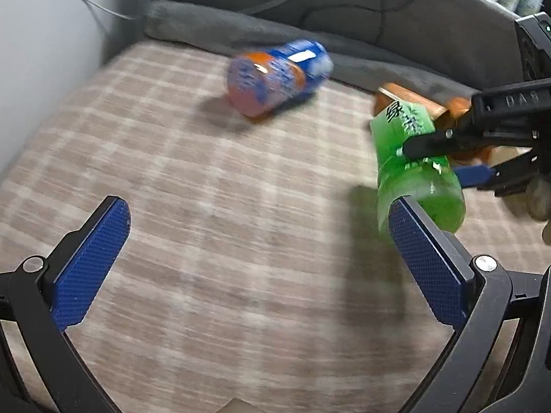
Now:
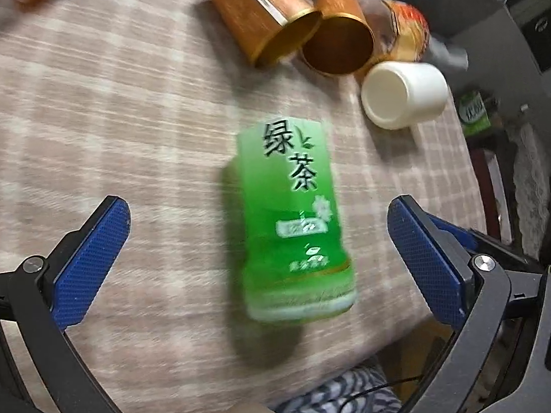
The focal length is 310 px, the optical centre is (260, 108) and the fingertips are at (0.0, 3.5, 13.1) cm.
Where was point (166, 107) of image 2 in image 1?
[364, 184]
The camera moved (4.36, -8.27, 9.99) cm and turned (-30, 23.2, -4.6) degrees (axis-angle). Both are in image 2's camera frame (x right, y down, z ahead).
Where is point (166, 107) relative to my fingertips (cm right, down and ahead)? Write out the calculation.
Match in image 1: (364, 184)
Lens distortion: too large to triangulate
Depth ≈ 20.7 cm
Right of the camera ≈ -6.5 cm
Down from the camera ≈ -0.1 cm
From the fingertips = (right, down, depth) - fingertips = (-6.5, -0.1, 20.7) - (0.0, 3.5, 13.1) = (-6.5, -3.6, 7.6) cm
Between the fingers? no
